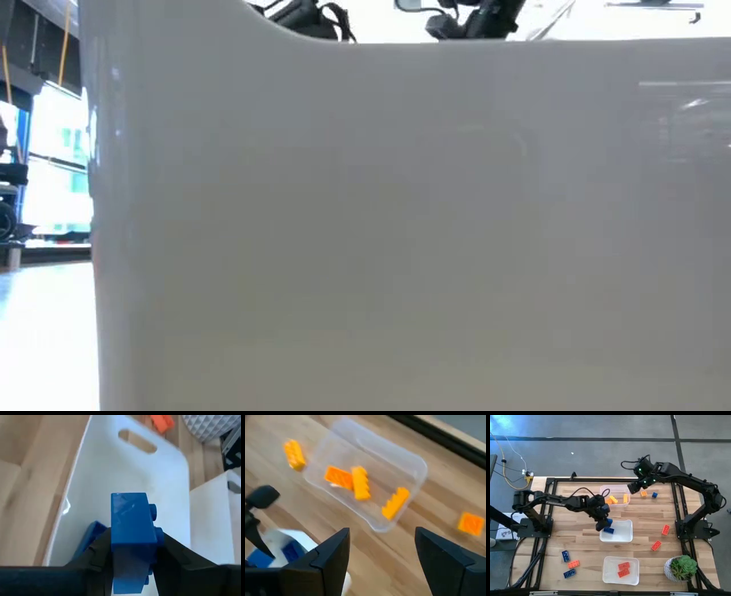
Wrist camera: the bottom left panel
- closest between the blue brick @ [129, 533] and the spot at pixel [93, 445]: the blue brick @ [129, 533]
- the spot at pixel [231, 511] z-depth: 0.36 m
- the spot at pixel [85, 516] behind the spot at pixel [140, 525] (depth): 0.13 m
